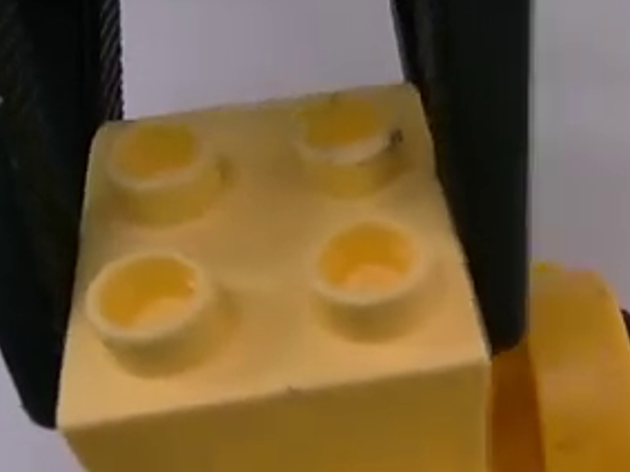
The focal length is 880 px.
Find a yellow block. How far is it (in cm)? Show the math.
Position in the image: (274, 343)
Opposite edges: (67, 339), (468, 284)
Size in the image = sqrt((468 - 67)**2 + (339 - 284)**2) = 405 px
Real size ~ 3.2 cm
Distance from the camera = focal length * real size / size in the image = 880 * 3.2 / 405 = 7.0 cm
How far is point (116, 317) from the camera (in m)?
0.069
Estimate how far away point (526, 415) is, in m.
0.092
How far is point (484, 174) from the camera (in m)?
0.072
